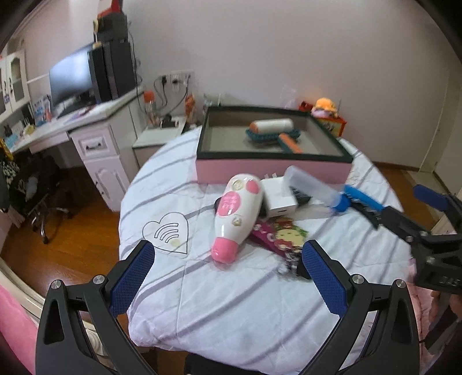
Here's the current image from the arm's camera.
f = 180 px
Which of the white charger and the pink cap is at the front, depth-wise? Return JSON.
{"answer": "pink cap"}
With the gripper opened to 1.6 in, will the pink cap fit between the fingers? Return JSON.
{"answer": true}
